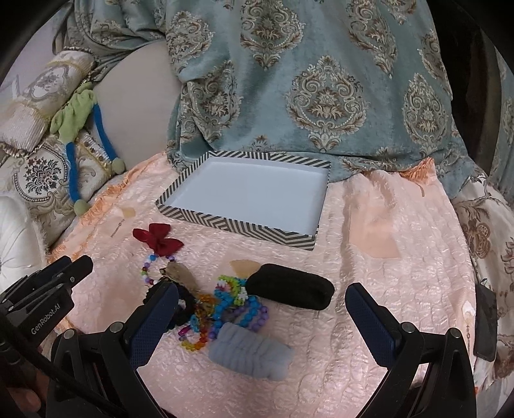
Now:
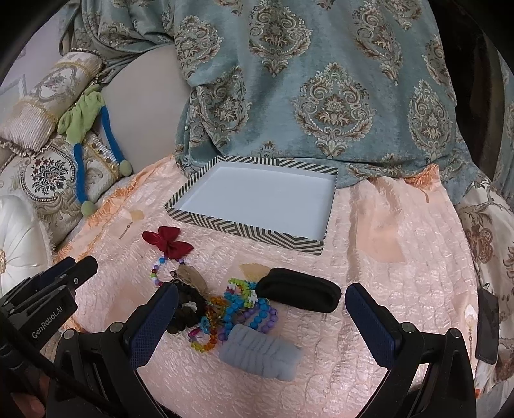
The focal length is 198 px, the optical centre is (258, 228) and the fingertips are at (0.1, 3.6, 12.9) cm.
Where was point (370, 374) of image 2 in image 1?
[365, 373]
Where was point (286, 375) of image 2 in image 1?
[277, 375]
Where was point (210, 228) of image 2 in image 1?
[201, 224]
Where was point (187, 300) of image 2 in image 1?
[178, 299]
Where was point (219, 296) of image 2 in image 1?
[209, 294]
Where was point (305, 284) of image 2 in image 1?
[297, 280]
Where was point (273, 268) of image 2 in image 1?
[264, 264]
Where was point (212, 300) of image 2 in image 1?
[202, 297]
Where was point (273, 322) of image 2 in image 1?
[264, 320]
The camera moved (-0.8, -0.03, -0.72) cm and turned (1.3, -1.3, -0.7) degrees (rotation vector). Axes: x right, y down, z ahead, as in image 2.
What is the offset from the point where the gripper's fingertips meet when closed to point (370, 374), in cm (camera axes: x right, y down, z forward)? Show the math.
Same point in image 1: (365, 373)
Lens distortion: too large to triangulate
Depth by eye ≈ 15.8 cm
Right of the camera ≈ 13.1 cm
Down from the camera ≈ 17.2 cm
From the fingertips = (right, down, depth) - fingertips = (13.1, 17.2, 15.8) - (0.1, 3.6, 12.9) = (13.0, 13.6, 2.9) cm
Between the fingers? no
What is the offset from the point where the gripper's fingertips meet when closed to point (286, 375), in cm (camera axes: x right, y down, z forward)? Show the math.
Same point in image 1: (277, 375)
Lens distortion: too large to triangulate
Depth by eye ≈ 15.8 cm
Right of the camera ≈ 2.8 cm
Down from the camera ≈ 14.8 cm
From the fingertips = (right, down, depth) - fingertips = (2.8, 14.8, 15.8) - (0.1, 3.6, 12.9) = (2.7, 11.2, 2.9) cm
Between the fingers? no
